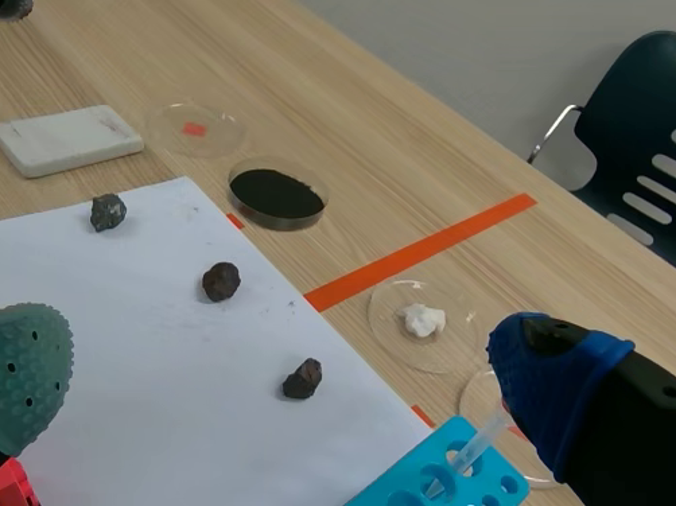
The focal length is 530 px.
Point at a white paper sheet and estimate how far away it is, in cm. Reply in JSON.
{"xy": [178, 475], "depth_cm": 29.2}
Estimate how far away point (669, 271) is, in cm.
56.4
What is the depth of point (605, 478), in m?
0.085
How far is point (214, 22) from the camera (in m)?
0.674
